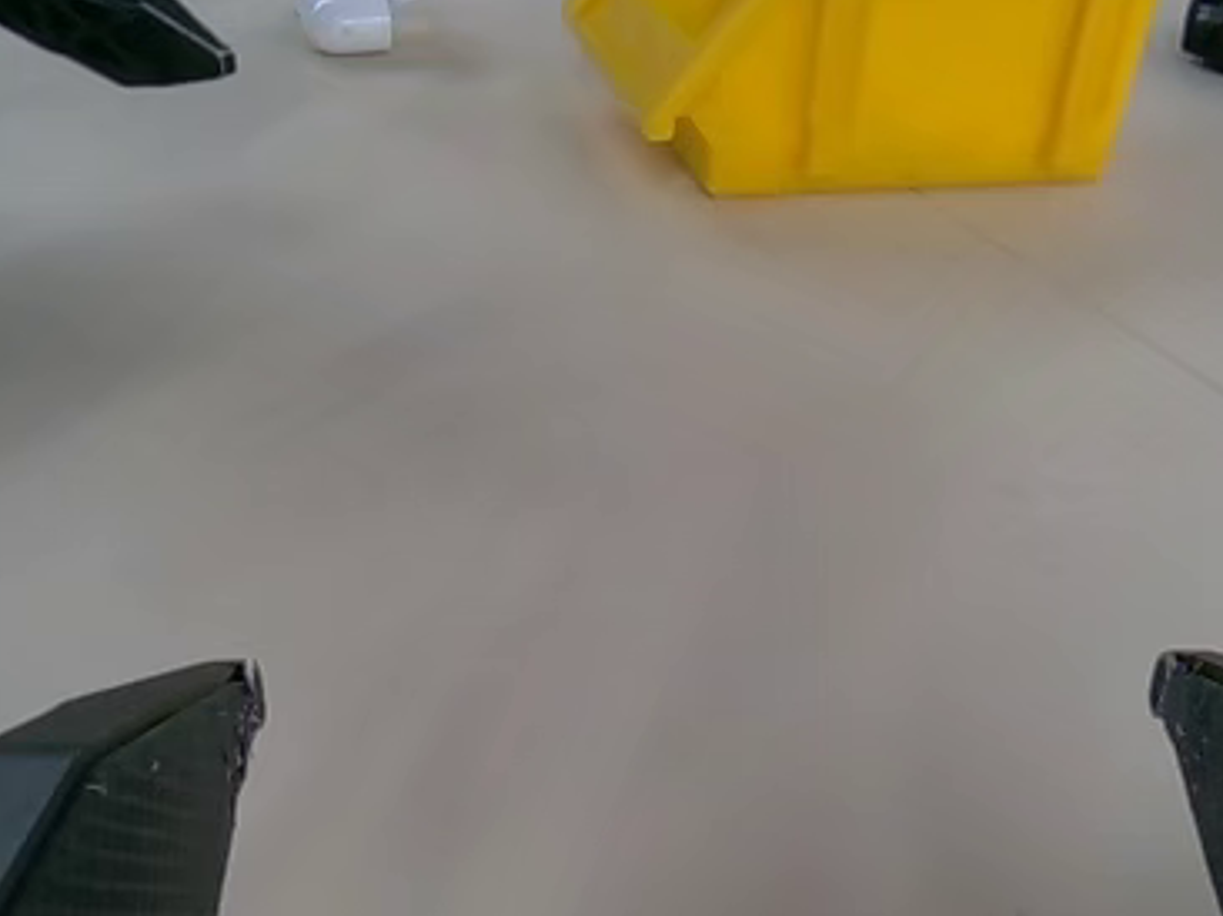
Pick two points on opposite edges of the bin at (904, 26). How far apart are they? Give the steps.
Physical span ≈ 19.2 cm
Endpoints: (576, 26), (1147, 26)
Apparent span = 1147 - 576 = 571 px
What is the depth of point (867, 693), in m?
0.247
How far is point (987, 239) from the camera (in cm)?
41.6
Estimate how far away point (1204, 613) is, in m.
0.273
